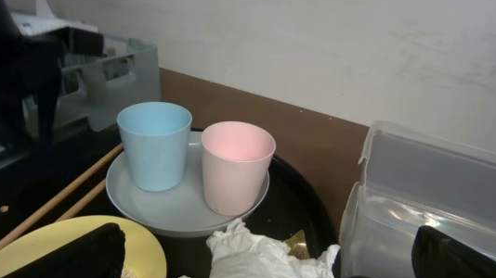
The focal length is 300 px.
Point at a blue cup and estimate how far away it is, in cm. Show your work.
Location: (154, 121)
Endpoints: (154, 102), (154, 191)
Span in the image = 191 - 102 = 89 px
True span ≈ 10.3 cm
Distance from the camera = focal length * true span / span in the image = 300 * 10.3 / 89 = 34.7 cm
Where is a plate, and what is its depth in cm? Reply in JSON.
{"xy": [173, 210], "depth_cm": 32.9}
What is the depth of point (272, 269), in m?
0.239
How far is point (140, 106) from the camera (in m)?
0.344
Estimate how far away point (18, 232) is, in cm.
27.5
